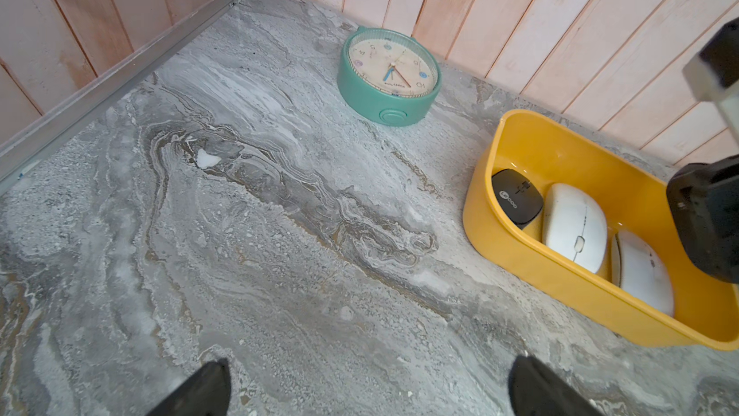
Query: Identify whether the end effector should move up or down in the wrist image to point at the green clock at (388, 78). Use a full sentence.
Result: To aim directly at the green clock at (388, 78), the end effector must shift, in its own camera frame, up.
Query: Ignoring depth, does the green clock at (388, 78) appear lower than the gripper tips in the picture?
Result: No.
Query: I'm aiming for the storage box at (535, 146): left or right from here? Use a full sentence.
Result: Aligning the TCP with the storage box at (535, 146) requires a shift to the right.
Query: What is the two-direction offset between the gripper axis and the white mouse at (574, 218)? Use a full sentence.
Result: To line the gripper up with the white mouse at (574, 218) in its own frame, it should move 20.0 centimetres to the right and 5.9 centimetres down.
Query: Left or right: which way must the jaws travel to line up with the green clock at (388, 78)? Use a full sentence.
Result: To center on the green clock at (388, 78), the arm must translate right.
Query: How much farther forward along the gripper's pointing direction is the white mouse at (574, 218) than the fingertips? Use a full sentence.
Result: In the gripper's forward direction, the gap from the tips to the white mouse at (574, 218) measures 19.0 centimetres.
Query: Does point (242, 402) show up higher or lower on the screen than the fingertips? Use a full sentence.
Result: Point (242, 402) is lower in the picture.
